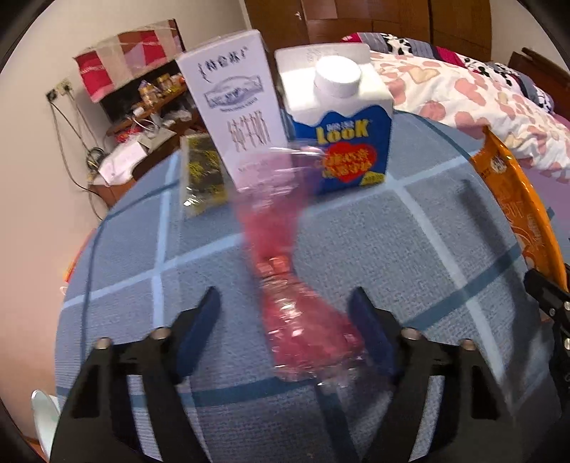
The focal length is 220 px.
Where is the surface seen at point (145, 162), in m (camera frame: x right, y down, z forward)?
(-0.658, -0.338, 0.842)

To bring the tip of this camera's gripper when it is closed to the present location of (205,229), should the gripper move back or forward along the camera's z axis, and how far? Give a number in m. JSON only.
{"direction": "forward", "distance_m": 0.045}

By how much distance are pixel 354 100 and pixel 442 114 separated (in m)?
0.49

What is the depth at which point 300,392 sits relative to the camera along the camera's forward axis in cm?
9.7

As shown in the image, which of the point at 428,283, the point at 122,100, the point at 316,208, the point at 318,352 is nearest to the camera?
the point at 318,352

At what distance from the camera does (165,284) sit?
15.2 cm

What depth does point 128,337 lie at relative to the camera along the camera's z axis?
12.8 cm

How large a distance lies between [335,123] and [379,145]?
0.135 feet

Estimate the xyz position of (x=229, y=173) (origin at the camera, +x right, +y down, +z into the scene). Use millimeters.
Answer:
(-46, -51, 173)

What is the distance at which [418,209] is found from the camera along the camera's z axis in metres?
0.15

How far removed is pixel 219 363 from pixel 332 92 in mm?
179

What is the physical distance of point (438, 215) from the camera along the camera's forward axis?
140mm

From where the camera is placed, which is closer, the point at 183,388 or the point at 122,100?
the point at 183,388

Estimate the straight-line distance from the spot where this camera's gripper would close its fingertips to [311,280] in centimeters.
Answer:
1.8

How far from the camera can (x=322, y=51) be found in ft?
0.36

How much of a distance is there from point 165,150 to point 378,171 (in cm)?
112.8

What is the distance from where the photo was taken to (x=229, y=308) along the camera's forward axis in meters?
0.13

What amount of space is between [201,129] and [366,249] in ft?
4.80

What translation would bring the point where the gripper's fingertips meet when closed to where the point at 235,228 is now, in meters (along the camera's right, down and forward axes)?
(-0.040, -0.040, 0.041)

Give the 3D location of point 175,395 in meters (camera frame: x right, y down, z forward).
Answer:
(-0.032, 0.046, 0.045)

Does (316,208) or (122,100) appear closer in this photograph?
(316,208)

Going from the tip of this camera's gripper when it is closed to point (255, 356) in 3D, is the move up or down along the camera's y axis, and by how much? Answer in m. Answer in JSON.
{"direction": "down", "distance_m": 0.036}

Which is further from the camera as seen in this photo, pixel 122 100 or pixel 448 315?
pixel 122 100

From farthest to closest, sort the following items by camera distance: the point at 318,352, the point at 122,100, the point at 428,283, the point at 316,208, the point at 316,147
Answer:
the point at 122,100
the point at 316,208
the point at 316,147
the point at 428,283
the point at 318,352

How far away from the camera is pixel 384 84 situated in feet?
0.37

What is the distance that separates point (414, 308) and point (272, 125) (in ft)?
0.52

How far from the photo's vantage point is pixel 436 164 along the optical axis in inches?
6.55
